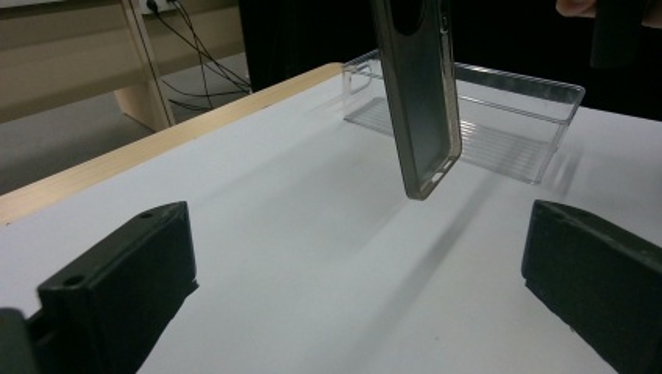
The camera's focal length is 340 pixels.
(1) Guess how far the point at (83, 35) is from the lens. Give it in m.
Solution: 1.33
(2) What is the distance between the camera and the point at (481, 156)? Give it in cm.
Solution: 38
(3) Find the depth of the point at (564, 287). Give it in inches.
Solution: 3
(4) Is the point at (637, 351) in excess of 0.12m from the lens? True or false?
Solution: False
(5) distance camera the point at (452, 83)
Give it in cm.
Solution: 26
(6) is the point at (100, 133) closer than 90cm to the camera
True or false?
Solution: False
